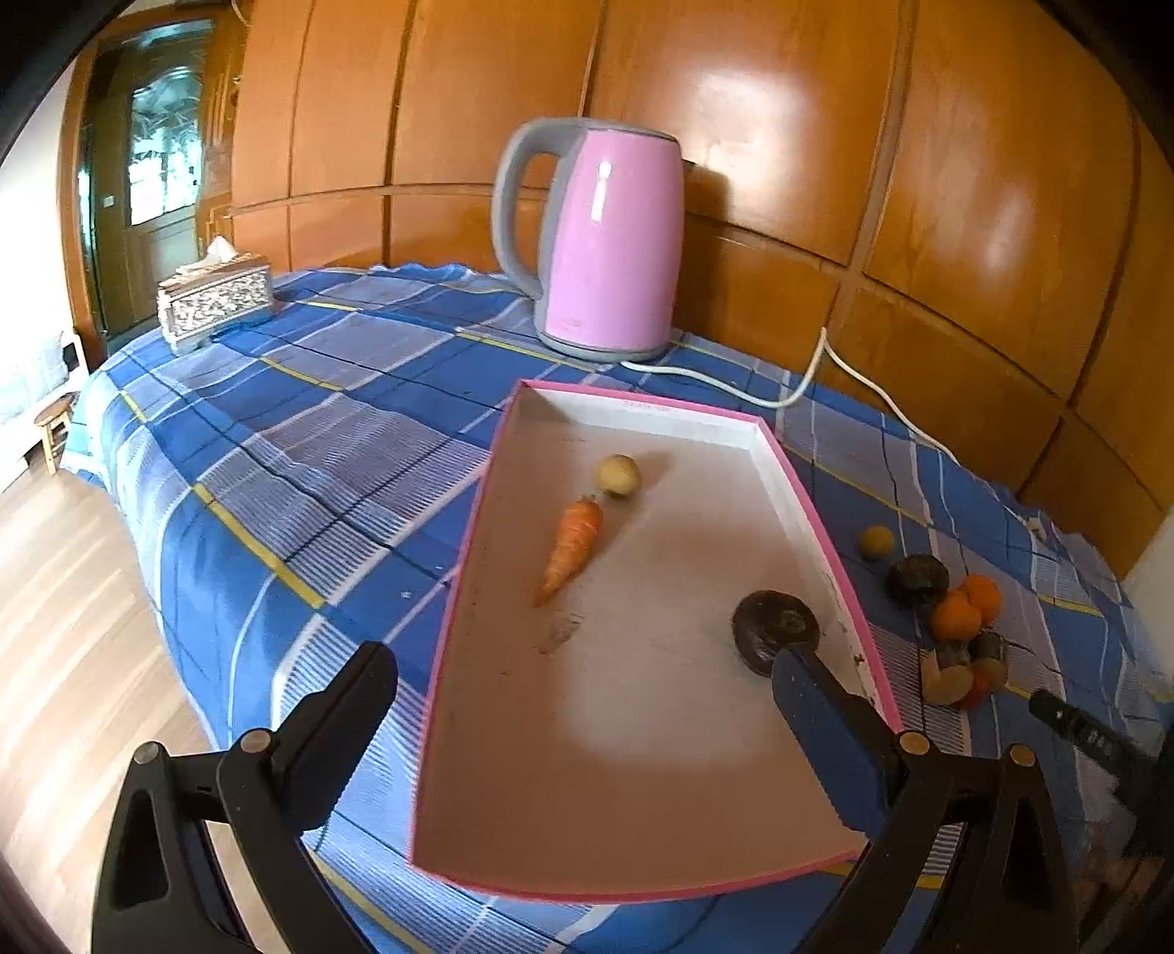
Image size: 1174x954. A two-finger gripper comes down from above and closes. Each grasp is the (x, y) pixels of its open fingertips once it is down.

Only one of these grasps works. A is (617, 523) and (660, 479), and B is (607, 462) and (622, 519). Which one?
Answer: B

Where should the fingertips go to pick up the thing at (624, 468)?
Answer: [[586, 488], [644, 491]]

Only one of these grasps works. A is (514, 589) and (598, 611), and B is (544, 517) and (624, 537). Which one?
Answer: B

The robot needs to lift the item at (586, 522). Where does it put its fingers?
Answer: [[533, 546], [610, 567]]

